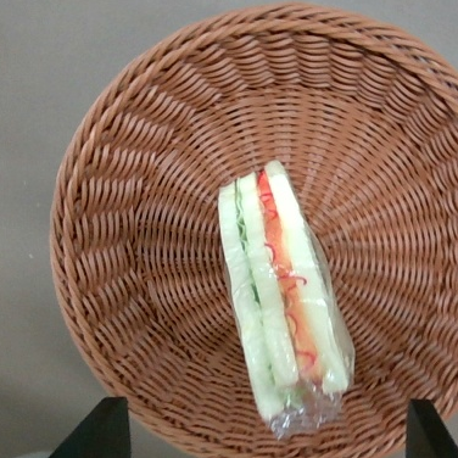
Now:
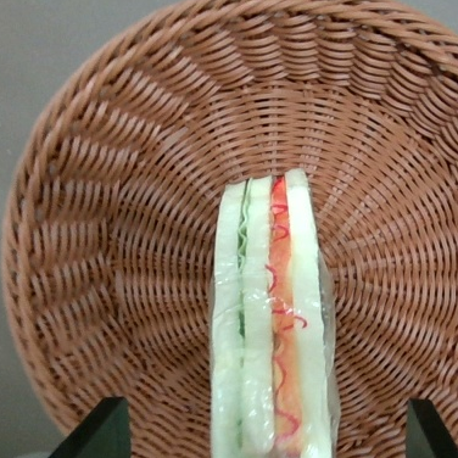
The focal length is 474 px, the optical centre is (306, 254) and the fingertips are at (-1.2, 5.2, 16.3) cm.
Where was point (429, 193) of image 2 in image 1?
[390, 154]
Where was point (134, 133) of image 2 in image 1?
[135, 164]
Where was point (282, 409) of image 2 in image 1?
[301, 349]
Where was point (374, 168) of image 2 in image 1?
[338, 145]
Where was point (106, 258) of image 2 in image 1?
[137, 273]
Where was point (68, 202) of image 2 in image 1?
[97, 233]
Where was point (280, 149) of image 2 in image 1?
[257, 148]
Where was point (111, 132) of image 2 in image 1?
[117, 167]
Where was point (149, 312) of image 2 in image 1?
[182, 309]
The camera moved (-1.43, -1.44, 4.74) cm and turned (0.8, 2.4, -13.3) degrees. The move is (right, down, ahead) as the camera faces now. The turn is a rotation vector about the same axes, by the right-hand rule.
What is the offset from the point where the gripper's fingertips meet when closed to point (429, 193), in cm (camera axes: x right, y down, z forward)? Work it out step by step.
Same point in image 1: (390, 154)
Lens distortion: small
Corrected for the turn = (390, 154) rotated by (-0.8, -2.4, 13.3) degrees = (389, 181)
Disparity in x = 389 − 429 = -40 px
Pixels from centre = 389 − 306 = 83 px
Depth = (focal length × move right − pixels from centre × move ahead) / disparity = (474 × (-1.43) − 83 × 4.74) / (-40) = (-677.82 − 393.42) / (-40) = -1071.24 / (-40) = 26.8 cm
Right of the camera = (x − centre x) × depth / focal length = (429 − 306) × 26.8 / 474 = 7.0 cm
Down from the camera = (y − centre y) × depth / focal length = (193 − 254) × 26.8 / 474 = -3.4 cm
Offset = (right, down, depth) − fingertips = (7.0, -3.4, 26.8) − (-1.2, 5.2, 16.3) = (8.2, -8.6, 10.5) cm
Between the fingers? no
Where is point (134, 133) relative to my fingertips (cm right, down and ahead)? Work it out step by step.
Same point in image 1: (135, 164)
Lens distortion: small
Corrected for the turn = (135, 164) rotated by (-0.8, -2.4, 13.3) degrees = (138, 130)
Disparity in x = 138 − 134 = 4 px, too small to triangulate
Estimated depth ≈ 25.6 cm
Right of the camera = (x − centre x) × depth / focal length = (134 − 306) × 25.6 / 474 = -9.3 cm
Down from the camera = (y − centre y) × depth / focal length = (133 − 254) × 25.6 / 474 = -6.5 cm
Offset = (right, down, depth) − fingertips = (-9.3, -6.5, 25.6) − (-1.2, 5.2, 16.3) = (-8.1, -11.7, 9.3) cm
Between the fingers? no
